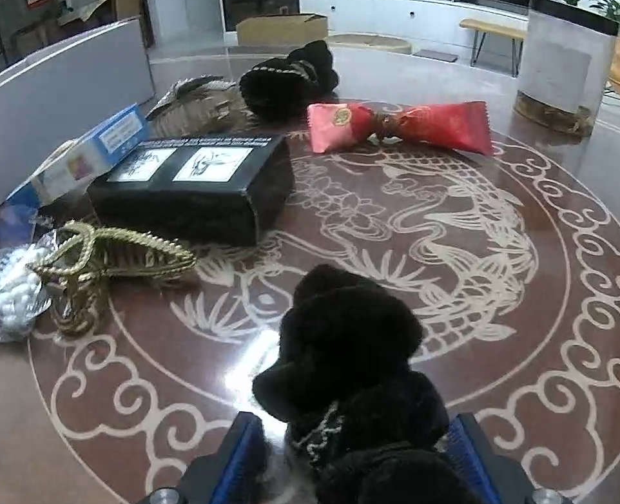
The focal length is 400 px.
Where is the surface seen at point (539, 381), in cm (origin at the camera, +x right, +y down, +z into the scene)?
(8.8, 4.8, 12.8)

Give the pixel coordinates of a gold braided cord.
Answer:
(114, 264)

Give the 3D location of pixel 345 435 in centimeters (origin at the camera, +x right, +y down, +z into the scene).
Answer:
(0.8, 4.5, 9.1)

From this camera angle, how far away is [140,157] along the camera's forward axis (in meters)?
0.214

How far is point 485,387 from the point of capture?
13.0cm

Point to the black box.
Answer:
[198,187]

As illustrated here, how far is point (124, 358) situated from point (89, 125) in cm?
31.8

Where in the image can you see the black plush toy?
(352,387)

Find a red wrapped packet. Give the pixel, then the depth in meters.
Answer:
(404, 126), 0.256 meters

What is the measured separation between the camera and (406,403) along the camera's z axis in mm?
93

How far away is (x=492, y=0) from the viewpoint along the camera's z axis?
222.3 cm

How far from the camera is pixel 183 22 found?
384.7cm

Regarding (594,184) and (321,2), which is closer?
(594,184)

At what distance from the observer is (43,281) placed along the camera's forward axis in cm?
16.1

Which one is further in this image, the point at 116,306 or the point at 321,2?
the point at 321,2

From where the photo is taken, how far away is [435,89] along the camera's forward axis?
1.218 feet

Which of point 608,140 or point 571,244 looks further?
point 608,140

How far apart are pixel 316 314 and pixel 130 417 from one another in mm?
90

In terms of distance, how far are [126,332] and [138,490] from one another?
0.241 feet

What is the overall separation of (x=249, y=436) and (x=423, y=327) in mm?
85

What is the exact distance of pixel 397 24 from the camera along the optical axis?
257.8 cm
